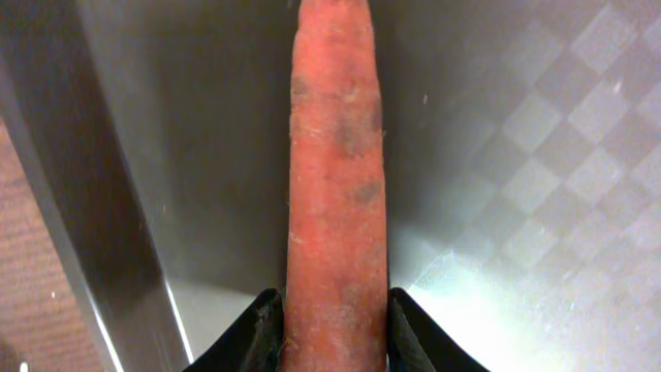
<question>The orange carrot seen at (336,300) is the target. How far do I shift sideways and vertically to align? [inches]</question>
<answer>Right 0.1 in, up 0.5 in.</answer>
